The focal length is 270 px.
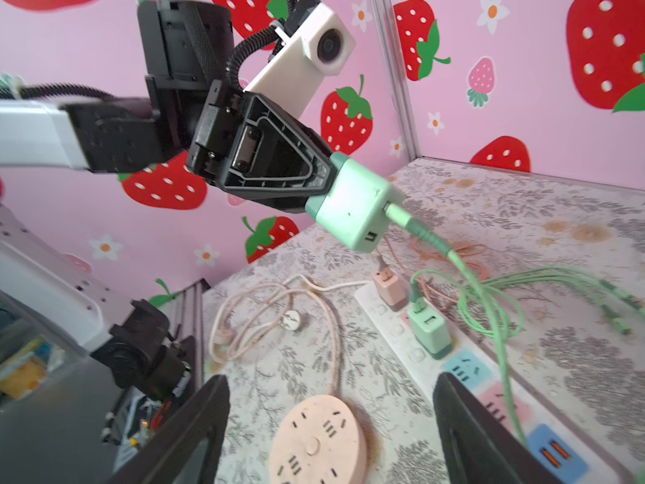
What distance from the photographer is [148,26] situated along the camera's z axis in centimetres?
21.7

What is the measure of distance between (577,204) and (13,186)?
3.376 ft

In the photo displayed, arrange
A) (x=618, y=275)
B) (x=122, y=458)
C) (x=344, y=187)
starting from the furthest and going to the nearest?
(x=122, y=458), (x=618, y=275), (x=344, y=187)

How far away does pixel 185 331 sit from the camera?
0.60 meters

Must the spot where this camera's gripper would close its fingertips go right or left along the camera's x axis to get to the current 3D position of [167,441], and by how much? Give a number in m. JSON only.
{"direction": "left", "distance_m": 0.039}

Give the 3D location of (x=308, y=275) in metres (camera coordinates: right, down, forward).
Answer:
(-0.029, 0.065, 0.575)

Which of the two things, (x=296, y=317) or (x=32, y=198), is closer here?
(x=296, y=317)

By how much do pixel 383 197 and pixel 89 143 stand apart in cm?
26.4

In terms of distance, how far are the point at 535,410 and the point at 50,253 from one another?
21.76 inches

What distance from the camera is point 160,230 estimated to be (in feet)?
2.21

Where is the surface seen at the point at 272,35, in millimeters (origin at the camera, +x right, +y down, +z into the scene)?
(-38, -151, 210)

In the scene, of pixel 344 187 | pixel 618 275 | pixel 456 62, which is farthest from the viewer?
pixel 456 62

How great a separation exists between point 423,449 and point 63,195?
2.515 feet

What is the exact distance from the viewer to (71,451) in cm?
45.3

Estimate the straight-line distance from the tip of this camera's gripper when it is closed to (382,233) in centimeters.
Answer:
8.5

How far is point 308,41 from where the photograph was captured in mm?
188

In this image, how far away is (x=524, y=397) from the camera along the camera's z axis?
0.24 meters

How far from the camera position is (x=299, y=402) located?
363 millimetres

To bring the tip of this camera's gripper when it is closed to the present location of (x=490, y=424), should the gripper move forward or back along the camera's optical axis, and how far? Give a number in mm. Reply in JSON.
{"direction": "back", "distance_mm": 27}

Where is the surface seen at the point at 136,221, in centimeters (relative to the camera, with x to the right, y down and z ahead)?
(-43.4, -4.6, 65.0)

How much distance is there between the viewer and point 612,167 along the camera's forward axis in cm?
43.7

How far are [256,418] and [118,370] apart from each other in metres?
0.21

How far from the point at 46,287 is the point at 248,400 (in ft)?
0.92

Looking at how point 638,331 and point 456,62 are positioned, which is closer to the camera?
point 638,331

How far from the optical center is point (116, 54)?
0.54 metres

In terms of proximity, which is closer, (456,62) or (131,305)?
(131,305)

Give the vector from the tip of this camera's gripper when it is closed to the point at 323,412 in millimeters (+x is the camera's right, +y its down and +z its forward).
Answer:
(-1, 131, 215)
